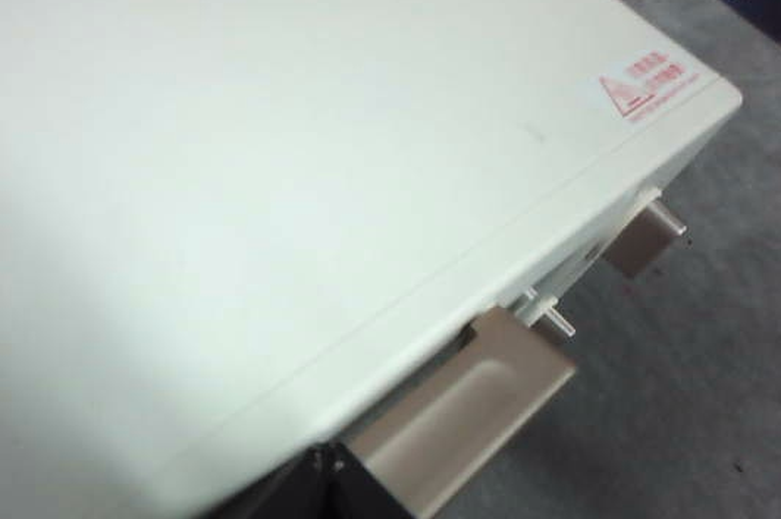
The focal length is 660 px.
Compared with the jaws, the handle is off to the right.
